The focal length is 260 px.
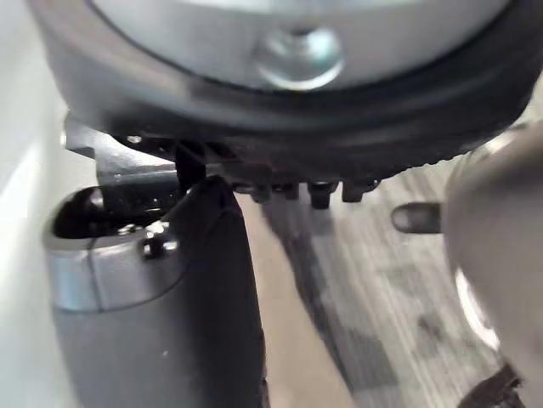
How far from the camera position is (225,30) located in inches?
1.64

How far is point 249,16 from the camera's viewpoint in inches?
1.63

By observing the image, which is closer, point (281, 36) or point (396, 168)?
point (281, 36)

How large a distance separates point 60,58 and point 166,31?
22 millimetres

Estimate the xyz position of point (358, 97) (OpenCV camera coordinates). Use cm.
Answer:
(1.7, -2.1, 5.0)

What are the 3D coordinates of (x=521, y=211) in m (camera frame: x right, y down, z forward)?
(0.160, 0.005, 0.159)

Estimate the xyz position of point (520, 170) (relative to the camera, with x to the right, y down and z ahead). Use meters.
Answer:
(0.165, -0.022, 0.165)

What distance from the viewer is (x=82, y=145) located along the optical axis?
0.204 ft

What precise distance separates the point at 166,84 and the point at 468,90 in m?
0.058

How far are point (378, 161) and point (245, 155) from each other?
34 millimetres

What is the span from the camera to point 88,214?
2.42 inches

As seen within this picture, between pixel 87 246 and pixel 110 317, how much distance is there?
14 millimetres

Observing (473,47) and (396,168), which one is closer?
(473,47)

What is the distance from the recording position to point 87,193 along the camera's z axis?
63mm

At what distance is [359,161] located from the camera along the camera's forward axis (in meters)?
0.066

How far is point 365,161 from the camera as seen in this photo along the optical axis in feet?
0.214

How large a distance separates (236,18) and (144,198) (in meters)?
0.043

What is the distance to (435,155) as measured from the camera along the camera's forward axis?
6.3cm

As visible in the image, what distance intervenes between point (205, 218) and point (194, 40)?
3.5 centimetres

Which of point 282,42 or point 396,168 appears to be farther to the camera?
point 396,168

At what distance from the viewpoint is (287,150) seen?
60 mm
